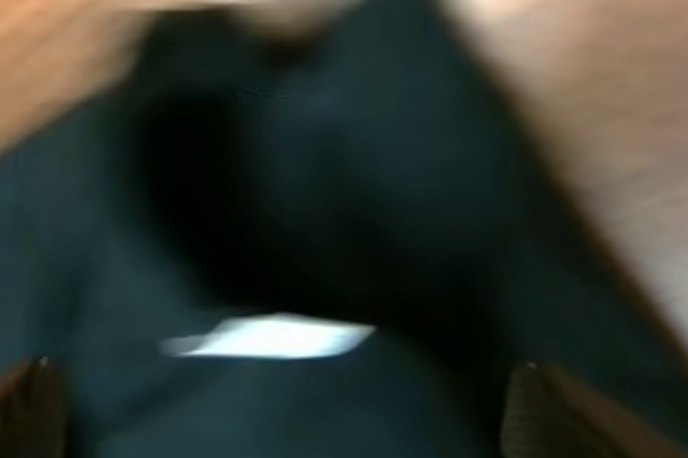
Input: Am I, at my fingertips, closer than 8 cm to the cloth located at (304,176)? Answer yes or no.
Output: No.
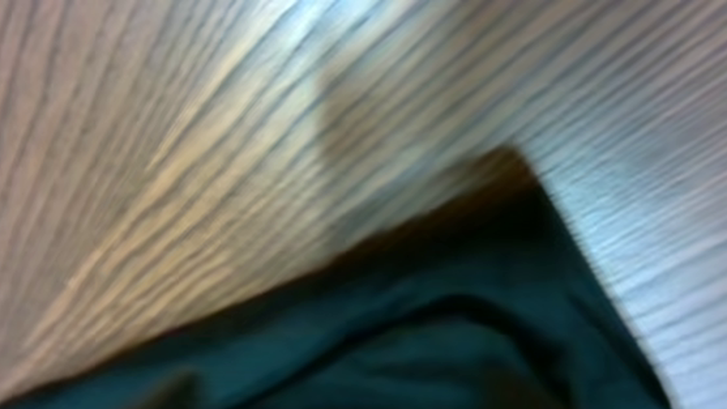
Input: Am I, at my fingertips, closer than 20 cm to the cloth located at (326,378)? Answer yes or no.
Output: Yes.
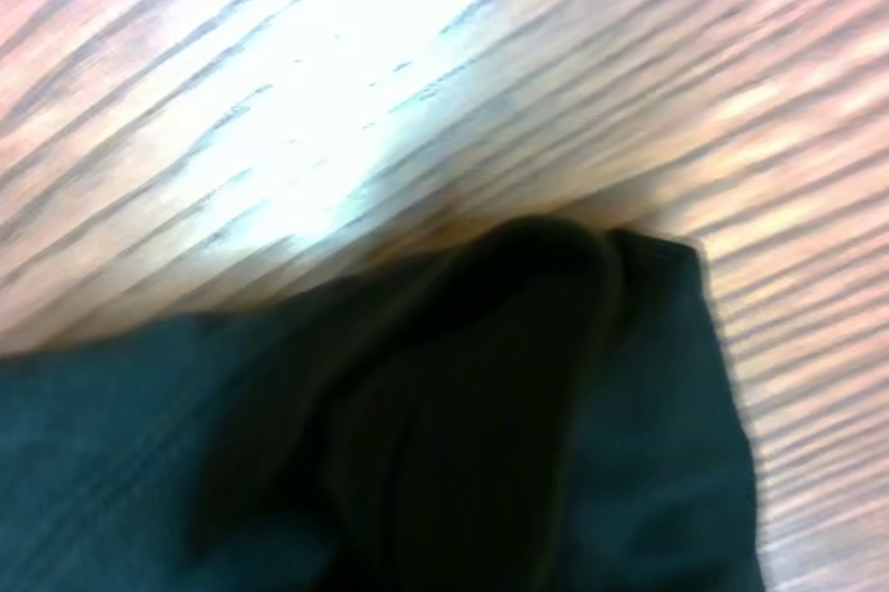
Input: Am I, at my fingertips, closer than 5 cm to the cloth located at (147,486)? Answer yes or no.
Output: No.
